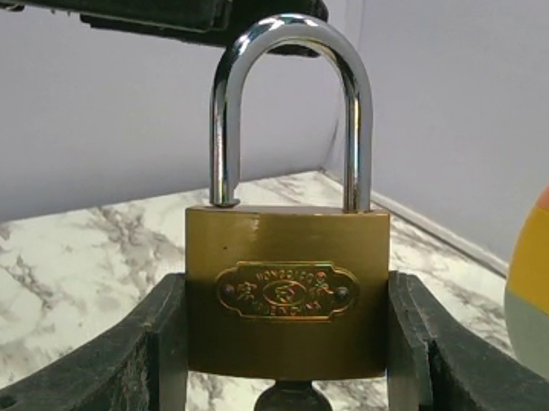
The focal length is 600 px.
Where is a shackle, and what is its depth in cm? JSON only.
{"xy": [276, 31], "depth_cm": 13.8}
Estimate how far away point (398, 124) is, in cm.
89.2
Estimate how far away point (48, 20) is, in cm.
65.6
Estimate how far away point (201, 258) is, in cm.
13.8
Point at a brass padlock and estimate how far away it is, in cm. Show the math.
Pixel: (285, 283)
Opposite edges: (287, 14), (287, 379)
Size in the image = 379 - 14 = 365 px
Physical size ~ 8.3 cm
Depth = focal length * physical size / size in the image = 600 * 8.3 / 365 = 13.6 cm
